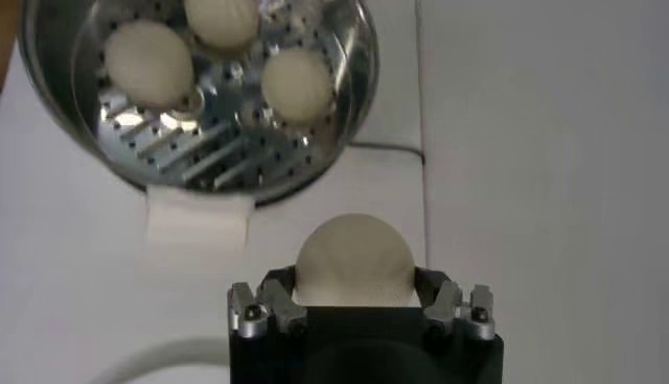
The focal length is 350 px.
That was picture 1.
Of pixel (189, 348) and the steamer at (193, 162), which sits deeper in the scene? pixel (189, 348)
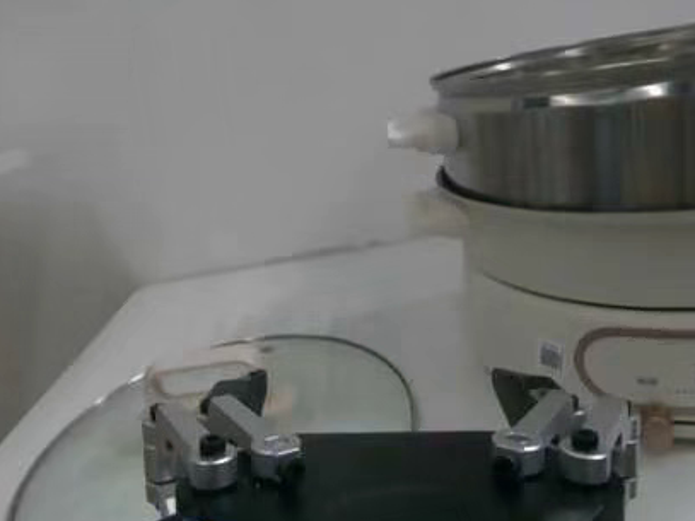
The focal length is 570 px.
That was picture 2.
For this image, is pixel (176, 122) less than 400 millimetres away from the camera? no
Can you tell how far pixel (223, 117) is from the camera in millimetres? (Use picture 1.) 363
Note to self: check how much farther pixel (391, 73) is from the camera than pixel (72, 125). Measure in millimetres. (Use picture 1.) 352
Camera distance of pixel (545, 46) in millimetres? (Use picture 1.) 373
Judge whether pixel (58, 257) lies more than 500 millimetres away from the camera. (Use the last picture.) yes
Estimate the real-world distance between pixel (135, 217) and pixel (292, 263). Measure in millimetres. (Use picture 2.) 220
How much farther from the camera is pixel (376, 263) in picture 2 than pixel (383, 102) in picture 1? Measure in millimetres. 101
